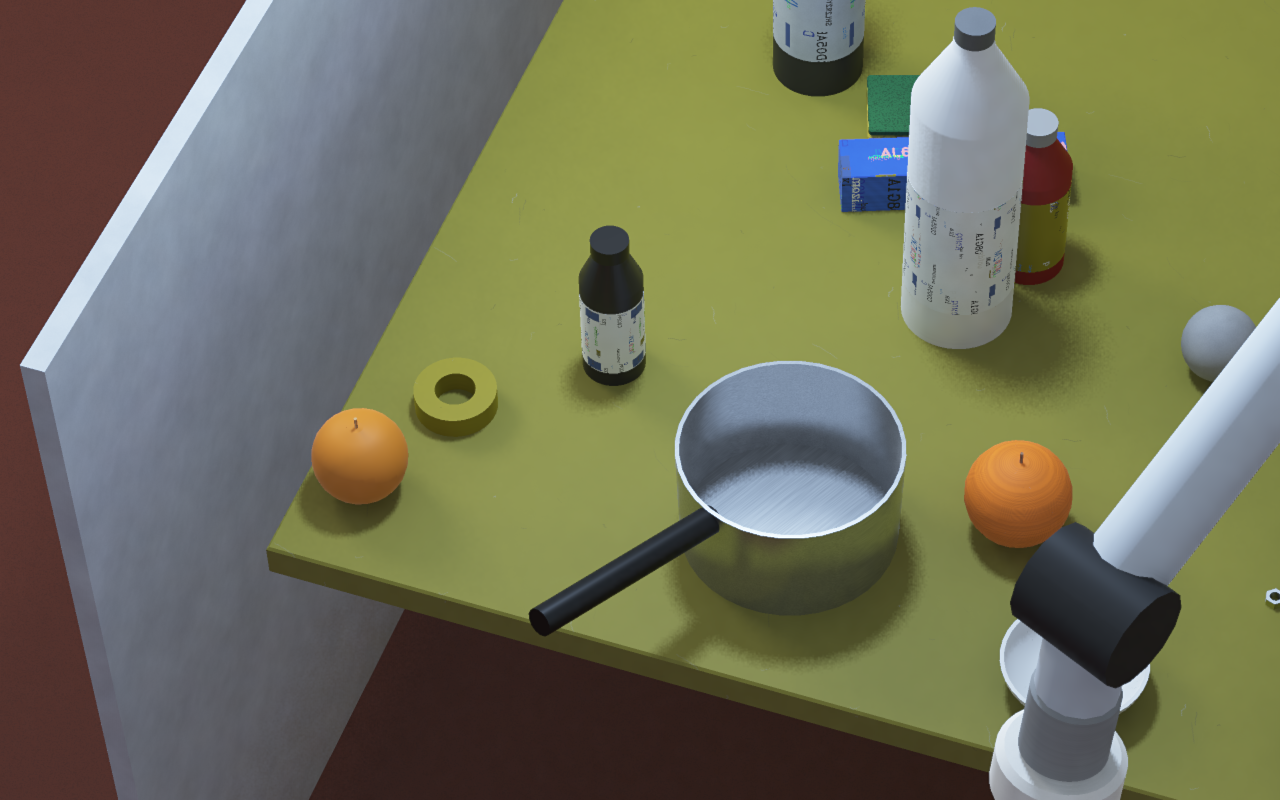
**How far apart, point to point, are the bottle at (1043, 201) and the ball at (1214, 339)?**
0.17 m

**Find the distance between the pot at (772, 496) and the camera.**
2.78 m

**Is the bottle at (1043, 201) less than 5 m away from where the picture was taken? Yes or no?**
Yes

